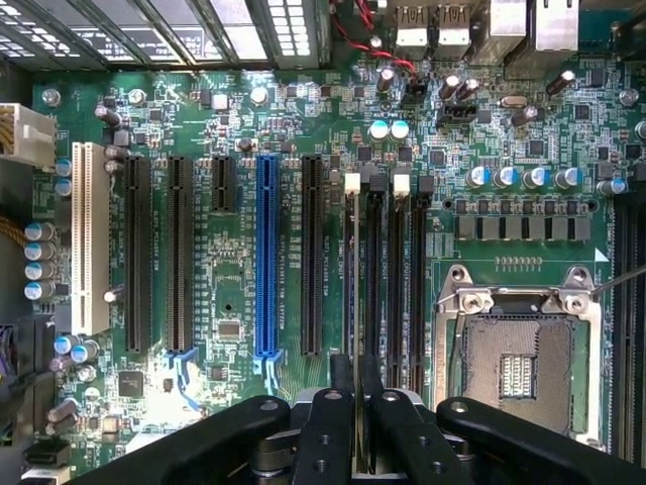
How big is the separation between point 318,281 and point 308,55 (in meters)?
0.10

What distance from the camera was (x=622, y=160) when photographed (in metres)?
0.18

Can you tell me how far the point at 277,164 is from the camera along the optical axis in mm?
180

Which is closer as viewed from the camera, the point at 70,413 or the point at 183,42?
the point at 183,42

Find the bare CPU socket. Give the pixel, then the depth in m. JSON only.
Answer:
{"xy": [520, 353], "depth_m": 0.182}

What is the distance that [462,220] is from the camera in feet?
0.59

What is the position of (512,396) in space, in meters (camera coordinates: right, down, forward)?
(0.088, 0.069, 0.182)

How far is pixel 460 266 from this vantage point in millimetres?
183

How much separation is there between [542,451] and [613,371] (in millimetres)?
134

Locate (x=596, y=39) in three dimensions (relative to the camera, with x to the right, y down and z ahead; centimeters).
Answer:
(12.3, -9.3, 17.7)

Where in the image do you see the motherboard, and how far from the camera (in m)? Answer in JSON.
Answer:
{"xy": [232, 302], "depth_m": 0.188}

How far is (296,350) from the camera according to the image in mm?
187

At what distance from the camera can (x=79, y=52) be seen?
171 mm

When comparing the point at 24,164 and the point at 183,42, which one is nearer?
the point at 183,42

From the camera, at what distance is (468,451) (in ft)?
0.32

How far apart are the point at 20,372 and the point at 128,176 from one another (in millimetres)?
94

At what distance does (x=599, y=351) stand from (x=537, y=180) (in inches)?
3.33

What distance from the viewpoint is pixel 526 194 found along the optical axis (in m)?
0.18

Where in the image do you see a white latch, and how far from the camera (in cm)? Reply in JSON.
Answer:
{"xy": [352, 182], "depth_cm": 16.9}

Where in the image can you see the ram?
(356, 303)
